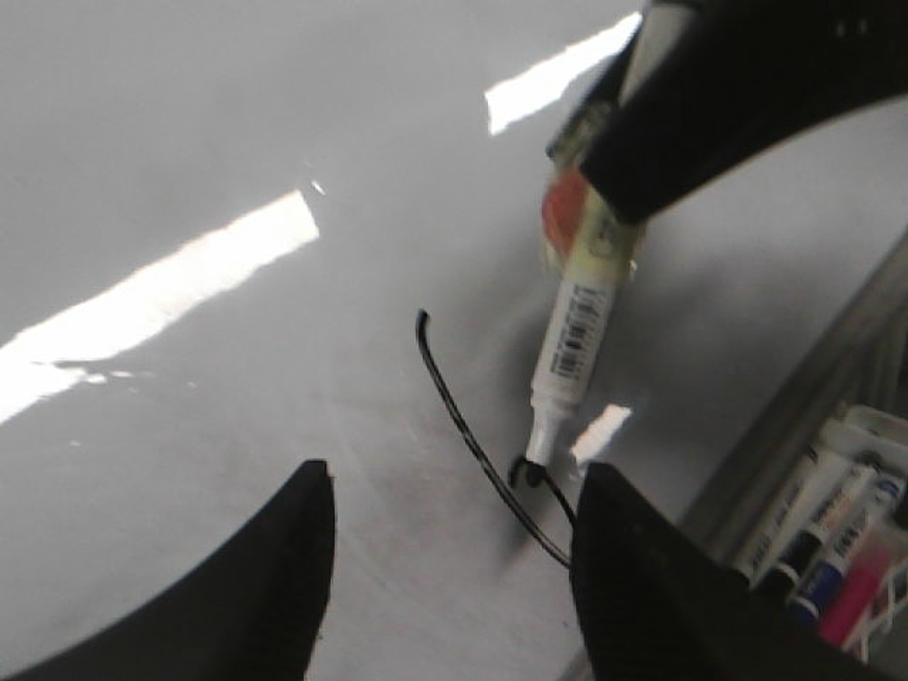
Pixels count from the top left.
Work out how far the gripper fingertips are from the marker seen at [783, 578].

0.353 meters, roughly.

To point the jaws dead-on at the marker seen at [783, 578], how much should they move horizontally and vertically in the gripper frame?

Go 0.187 meters to the right and 0.205 meters down.

